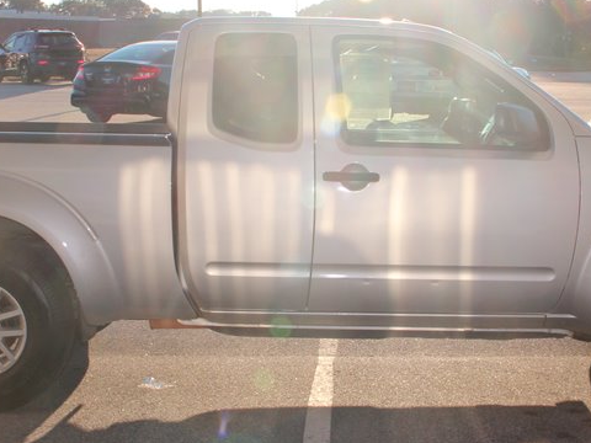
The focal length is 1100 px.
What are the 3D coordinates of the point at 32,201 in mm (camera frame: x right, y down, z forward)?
(-1286, -100, 5373)

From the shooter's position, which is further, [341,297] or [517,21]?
[517,21]

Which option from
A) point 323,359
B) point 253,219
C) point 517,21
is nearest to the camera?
point 253,219

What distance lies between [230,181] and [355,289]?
81cm

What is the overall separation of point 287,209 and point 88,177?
3.23 feet

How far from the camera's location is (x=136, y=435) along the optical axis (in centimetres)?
527

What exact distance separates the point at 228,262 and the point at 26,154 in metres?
1.12

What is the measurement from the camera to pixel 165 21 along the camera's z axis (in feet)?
256

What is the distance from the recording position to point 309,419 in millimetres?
5489

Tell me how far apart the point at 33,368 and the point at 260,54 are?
1.93m

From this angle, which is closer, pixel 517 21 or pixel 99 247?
pixel 99 247

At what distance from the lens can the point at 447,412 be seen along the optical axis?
18.3ft

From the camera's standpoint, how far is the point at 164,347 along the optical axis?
6886 mm

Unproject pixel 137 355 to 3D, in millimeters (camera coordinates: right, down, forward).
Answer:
(-965, 815, 6700)

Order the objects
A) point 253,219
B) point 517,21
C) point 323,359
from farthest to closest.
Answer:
point 517,21 → point 323,359 → point 253,219

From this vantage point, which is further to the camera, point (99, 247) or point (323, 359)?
point (323, 359)

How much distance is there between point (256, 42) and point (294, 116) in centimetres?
46

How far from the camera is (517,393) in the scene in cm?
594

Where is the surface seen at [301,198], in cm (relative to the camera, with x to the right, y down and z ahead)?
(3, -11, 535)

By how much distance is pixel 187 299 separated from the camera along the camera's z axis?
5.49m

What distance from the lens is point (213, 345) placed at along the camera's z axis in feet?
22.9

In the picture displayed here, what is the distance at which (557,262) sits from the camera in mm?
5382

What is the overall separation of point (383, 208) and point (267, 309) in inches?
30.2
